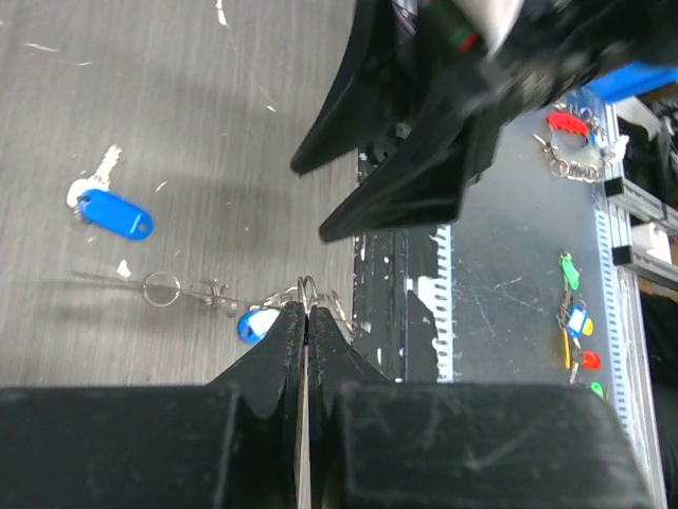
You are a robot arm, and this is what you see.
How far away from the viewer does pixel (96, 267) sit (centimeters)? 28.1 centimeters
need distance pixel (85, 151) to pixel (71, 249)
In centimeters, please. 6.7 centimeters
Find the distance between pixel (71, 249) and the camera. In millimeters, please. 274 millimeters
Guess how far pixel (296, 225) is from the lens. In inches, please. 15.0 inches
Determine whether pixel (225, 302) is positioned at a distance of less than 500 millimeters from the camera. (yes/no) yes
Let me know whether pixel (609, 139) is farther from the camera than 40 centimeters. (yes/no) yes
